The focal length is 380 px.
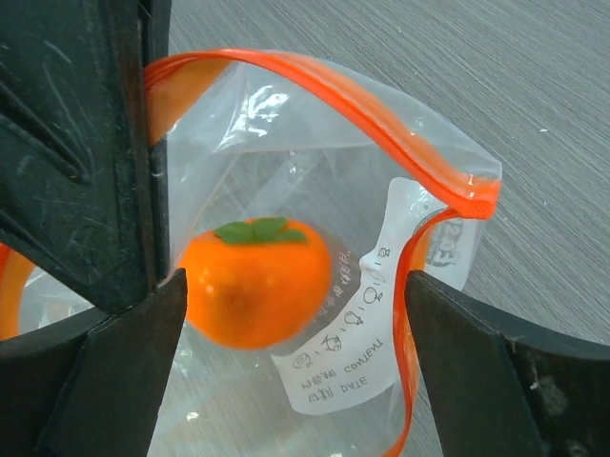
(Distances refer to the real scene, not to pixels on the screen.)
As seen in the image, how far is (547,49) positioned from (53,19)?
450 millimetres

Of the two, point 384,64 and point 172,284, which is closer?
point 172,284

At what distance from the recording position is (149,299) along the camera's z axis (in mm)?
110

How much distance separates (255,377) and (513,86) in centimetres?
35.5

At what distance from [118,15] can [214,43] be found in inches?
16.84

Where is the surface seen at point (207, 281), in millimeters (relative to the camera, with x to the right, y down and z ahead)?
(-42, 22, 170)

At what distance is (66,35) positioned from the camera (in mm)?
65

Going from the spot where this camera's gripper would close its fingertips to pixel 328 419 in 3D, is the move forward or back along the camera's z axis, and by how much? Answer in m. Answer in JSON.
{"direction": "forward", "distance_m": 0.109}

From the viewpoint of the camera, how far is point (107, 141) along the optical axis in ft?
0.24

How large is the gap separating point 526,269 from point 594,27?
285 millimetres

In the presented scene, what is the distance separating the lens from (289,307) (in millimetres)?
177

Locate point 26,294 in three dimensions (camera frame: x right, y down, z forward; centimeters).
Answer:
(-24.3, 5.5, 32.8)

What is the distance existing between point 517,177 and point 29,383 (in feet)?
1.15

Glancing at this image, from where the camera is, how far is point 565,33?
1.241 ft

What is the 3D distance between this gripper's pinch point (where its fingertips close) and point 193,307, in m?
0.06

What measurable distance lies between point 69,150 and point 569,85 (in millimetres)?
428

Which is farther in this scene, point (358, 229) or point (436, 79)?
point (436, 79)

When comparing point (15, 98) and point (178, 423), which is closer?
point (15, 98)

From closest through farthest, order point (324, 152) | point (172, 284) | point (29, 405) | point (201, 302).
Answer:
1. point (29, 405)
2. point (172, 284)
3. point (201, 302)
4. point (324, 152)

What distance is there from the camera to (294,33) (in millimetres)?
431

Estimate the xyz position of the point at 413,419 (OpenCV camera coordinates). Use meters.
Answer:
(0.077, 0.126, 0.251)

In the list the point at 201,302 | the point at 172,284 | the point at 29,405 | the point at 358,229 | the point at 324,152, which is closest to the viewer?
the point at 29,405

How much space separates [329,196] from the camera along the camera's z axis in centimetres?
33.3

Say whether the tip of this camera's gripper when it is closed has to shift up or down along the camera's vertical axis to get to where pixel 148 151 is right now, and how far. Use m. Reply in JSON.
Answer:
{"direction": "up", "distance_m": 0.036}

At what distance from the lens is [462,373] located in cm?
9.8

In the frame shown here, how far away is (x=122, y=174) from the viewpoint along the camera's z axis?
0.08 m

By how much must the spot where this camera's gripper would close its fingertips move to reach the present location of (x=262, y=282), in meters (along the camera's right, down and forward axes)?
(-0.015, 0.005, 0.021)
